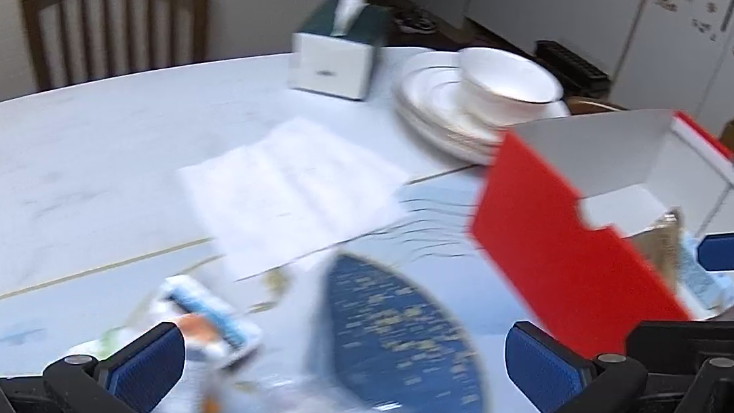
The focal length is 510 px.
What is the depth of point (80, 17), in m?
1.024
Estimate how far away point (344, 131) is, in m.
0.540
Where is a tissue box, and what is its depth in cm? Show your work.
Location: (326, 64)
Edges: (293, 38), (378, 55)
Apparent size = √((378 - 293)² + (55 - 38)²) = 87 px
Actual size ≈ 9.8 cm
Depth = focal length · actual size / apparent size = 510 · 9.8 / 87 = 57.4 cm
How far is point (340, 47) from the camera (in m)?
0.550
